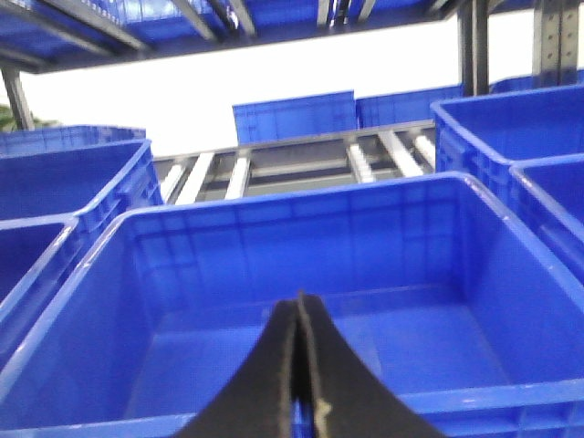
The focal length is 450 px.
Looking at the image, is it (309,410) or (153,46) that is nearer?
(309,410)

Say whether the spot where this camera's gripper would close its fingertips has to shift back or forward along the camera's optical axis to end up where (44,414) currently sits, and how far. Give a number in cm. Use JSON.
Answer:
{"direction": "forward", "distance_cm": 23.4}

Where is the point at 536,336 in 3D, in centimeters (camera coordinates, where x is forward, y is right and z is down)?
(37.8, 20.2, 10.6)

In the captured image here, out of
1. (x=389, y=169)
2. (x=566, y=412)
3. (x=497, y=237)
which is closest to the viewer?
(x=566, y=412)

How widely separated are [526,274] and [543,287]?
27 millimetres

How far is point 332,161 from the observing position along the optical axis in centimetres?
116.4

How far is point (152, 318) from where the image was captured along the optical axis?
0.575 metres

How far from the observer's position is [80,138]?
5.043 feet

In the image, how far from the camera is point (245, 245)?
0.560 m

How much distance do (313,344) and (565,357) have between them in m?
0.328

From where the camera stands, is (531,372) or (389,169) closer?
(531,372)

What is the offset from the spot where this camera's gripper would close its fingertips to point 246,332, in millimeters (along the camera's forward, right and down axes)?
(440, -61, 121)

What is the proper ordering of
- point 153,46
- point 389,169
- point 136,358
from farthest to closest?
1. point 153,46
2. point 389,169
3. point 136,358

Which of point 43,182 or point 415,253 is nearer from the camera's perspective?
point 415,253

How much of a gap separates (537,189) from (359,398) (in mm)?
465

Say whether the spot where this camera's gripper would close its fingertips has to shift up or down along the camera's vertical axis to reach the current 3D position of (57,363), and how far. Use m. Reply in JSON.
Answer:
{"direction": "down", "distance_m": 0.097}

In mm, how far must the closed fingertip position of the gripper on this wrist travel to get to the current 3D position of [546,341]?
326

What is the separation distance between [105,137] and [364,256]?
54.72 inches

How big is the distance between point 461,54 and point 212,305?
1.566 metres

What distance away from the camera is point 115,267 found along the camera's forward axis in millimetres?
498

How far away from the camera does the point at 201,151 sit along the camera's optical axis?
46.12 inches

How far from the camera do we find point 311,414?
0.261 feet

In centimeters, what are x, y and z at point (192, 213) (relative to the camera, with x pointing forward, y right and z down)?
(54.0, -12.4, 0.4)

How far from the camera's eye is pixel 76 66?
192.8cm

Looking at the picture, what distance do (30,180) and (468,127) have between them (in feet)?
2.715

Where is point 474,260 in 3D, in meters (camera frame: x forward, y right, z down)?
(0.503, 0.201, 0.057)

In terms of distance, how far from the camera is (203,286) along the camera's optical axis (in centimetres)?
58.8
